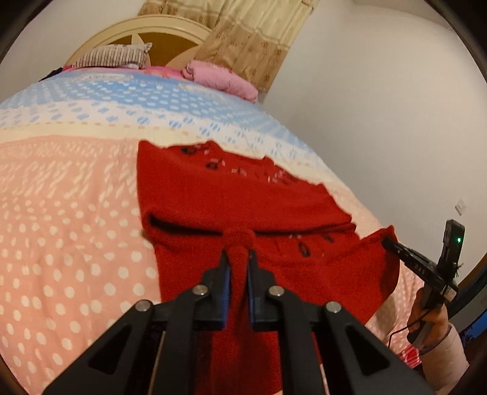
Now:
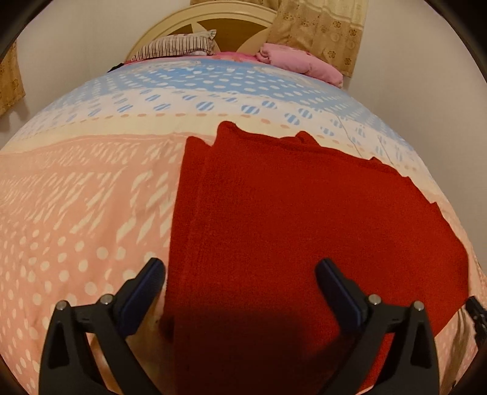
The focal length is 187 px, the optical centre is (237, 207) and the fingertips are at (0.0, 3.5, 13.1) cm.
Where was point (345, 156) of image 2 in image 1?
[242, 156]
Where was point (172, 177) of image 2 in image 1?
[131, 166]
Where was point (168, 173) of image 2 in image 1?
[127, 163]
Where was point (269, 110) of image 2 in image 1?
[189, 125]
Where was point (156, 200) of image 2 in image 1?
[123, 178]
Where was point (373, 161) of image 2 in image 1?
[265, 159]
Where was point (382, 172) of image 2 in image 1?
[270, 167]
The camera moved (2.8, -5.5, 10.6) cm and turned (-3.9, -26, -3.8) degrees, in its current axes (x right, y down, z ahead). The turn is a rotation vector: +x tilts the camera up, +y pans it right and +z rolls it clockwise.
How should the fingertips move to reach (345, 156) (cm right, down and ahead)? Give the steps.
Match in image 1: (242, 156)
Lens distortion: too large to triangulate
Depth by eye: about 21.5 cm
Right of the camera: about 14.6 cm
Down from the camera: about -6.9 cm
From the fingertips = (right, down, depth) - fingertips = (14.6, -6.9, 21.5) - (0.0, 3.5, 13.1) = (14.6, -10.4, 8.4) cm
Is that point where the fingertips would close? no
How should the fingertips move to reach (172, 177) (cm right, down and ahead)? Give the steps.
Match in image 1: (131, 166)
Lens distortion: too large to triangulate
Depth by eye: about 16.1 cm
Right of the camera: about -5.9 cm
Down from the camera: about -2.7 cm
From the fingertips = (right, down, depth) - fingertips = (-5.9, -2.7, 16.1) - (0.0, 3.5, 13.1) = (-5.9, -6.2, 3.0) cm
Is that point where the fingertips would close? no
